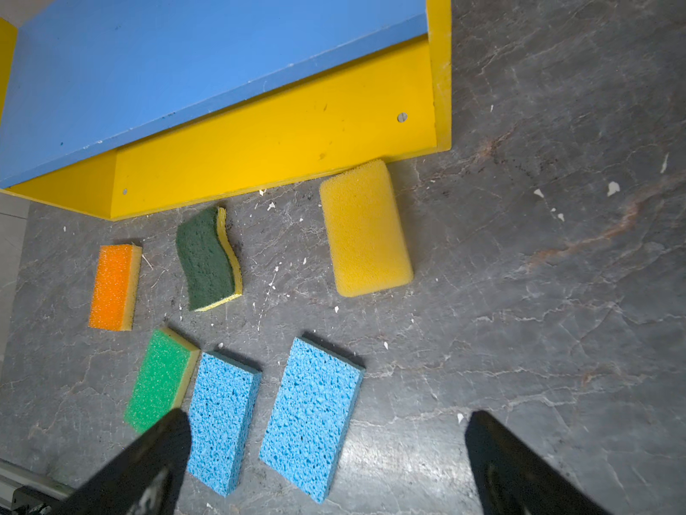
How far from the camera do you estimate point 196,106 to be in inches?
8.25

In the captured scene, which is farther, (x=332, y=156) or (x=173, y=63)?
(x=332, y=156)

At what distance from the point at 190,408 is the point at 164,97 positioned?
30.1cm

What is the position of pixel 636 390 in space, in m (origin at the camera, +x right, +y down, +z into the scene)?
(0.206, 0.087, 0.210)

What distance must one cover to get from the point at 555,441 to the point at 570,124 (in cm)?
23.5

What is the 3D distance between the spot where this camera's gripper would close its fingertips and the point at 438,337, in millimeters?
187

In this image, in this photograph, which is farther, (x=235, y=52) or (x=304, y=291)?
(x=304, y=291)

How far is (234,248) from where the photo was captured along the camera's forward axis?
35.6 centimetres

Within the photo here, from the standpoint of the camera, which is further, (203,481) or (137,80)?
(203,481)

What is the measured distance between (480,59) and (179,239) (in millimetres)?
385

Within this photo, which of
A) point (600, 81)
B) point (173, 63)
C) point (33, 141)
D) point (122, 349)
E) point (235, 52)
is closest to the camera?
point (235, 52)

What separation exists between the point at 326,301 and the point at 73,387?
45.1cm

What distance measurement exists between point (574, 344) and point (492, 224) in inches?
4.11

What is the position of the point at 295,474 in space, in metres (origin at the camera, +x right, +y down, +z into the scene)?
(-0.046, 0.193, 0.273)

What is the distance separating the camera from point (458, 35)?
29.2 centimetres

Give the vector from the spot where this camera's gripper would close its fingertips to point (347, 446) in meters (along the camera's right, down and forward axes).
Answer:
(0.007, 0.117, 0.179)

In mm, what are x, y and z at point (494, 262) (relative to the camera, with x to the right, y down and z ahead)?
(130, 4, 253)

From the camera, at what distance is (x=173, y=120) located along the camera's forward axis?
0.727 feet

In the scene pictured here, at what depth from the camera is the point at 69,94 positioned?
276 millimetres

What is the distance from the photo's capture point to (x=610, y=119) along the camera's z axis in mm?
238

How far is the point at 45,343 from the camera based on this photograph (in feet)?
1.578

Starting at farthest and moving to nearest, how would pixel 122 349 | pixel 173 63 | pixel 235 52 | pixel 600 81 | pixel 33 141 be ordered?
pixel 122 349 > pixel 33 141 > pixel 600 81 > pixel 173 63 > pixel 235 52

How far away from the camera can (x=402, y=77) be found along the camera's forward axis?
0.295 meters

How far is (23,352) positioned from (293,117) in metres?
0.634

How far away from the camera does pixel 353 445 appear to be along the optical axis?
272mm

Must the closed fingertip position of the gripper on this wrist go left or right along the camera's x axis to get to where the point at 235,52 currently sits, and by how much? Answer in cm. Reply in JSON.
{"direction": "left", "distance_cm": 7.3}

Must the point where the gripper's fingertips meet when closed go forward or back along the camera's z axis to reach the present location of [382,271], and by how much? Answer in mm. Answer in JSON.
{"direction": "forward", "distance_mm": 163}
